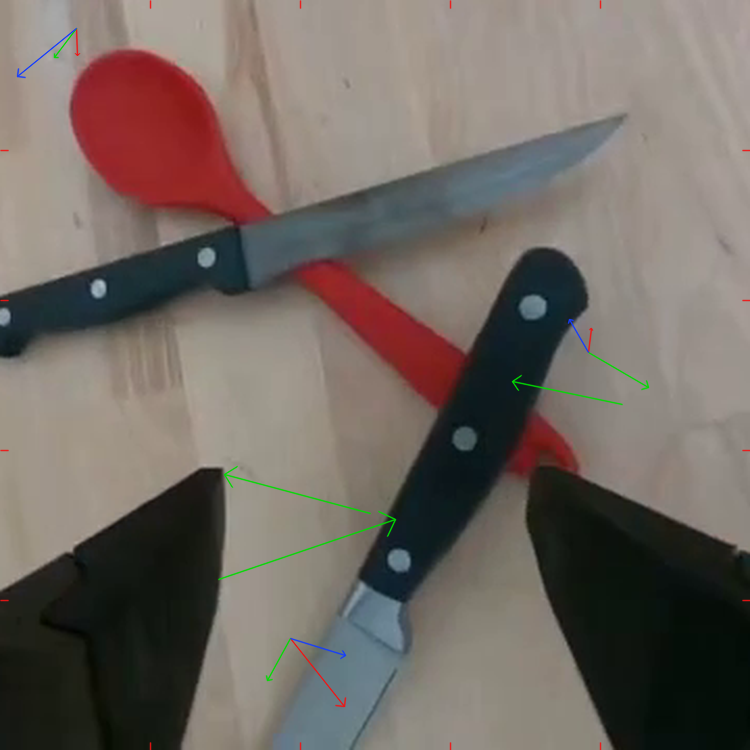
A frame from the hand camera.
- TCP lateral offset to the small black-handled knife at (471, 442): 30 mm right
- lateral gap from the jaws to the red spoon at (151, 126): 63 mm left
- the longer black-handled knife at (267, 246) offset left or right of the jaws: 23 mm left
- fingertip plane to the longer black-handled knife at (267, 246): 106 mm
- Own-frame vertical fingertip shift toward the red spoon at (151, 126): up
